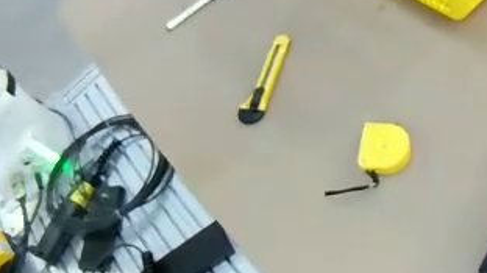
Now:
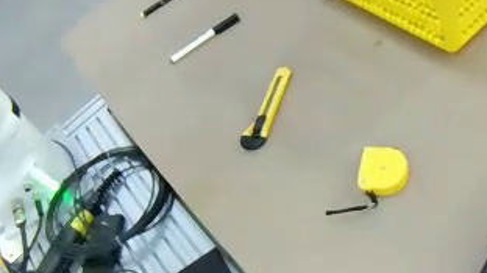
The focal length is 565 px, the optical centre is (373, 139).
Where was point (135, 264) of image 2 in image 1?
[135, 237]
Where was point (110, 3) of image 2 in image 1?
out of view
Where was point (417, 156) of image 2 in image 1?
[420, 132]
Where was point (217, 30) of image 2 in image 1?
out of view
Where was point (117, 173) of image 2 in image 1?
[117, 143]
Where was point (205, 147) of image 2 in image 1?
[202, 120]
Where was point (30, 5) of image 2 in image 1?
out of view
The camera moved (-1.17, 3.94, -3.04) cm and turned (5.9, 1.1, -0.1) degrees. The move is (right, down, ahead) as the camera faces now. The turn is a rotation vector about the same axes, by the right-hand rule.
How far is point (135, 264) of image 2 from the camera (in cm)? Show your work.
Match in image 1: (135, 237)
Lens distortion: too large to triangulate
Estimated depth ≈ 85.8 cm
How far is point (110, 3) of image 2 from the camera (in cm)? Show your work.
Match in image 1: out of view, so can't triangulate
Estimated depth ≈ 106.5 cm
